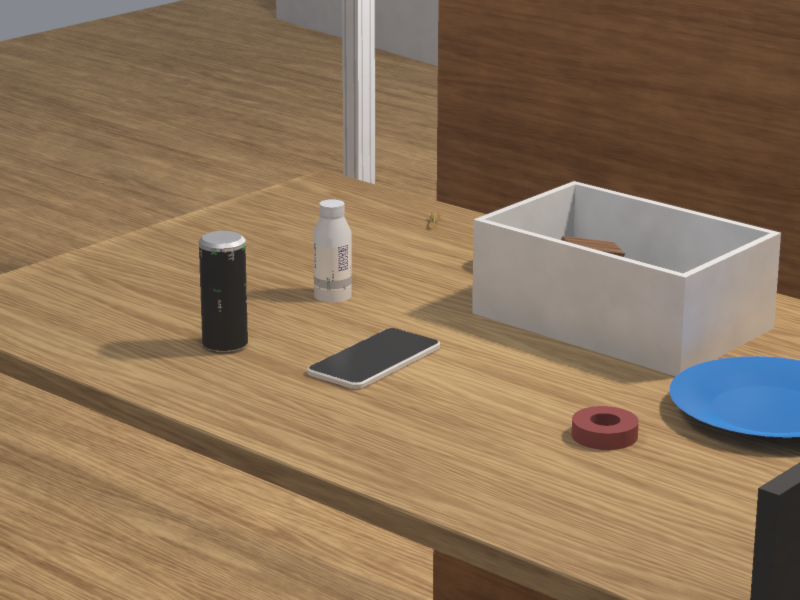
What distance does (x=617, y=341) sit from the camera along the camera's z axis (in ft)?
7.721

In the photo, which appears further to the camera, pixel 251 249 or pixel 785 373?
pixel 251 249

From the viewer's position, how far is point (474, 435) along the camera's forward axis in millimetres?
2162

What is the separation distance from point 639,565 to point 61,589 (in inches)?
75.29

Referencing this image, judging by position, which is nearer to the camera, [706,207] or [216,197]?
[706,207]

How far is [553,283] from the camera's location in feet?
7.852

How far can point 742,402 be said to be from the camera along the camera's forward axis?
223.4 centimetres

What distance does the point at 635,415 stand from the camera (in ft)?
7.102

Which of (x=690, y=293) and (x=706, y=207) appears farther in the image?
(x=706, y=207)

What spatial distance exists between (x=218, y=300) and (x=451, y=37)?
0.961m

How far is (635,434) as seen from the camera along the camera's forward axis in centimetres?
214.2

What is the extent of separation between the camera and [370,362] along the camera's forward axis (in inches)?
91.56

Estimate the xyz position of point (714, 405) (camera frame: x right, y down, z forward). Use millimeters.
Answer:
(340, 114, 2226)

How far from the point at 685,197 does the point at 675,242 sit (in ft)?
1.534

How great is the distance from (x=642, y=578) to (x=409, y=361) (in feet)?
1.778

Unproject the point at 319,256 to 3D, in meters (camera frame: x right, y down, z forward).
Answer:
(-0.098, -0.053, 2.510)

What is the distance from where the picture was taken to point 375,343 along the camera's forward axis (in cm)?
237.9

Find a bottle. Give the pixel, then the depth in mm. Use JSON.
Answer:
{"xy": [332, 254], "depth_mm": 2502}
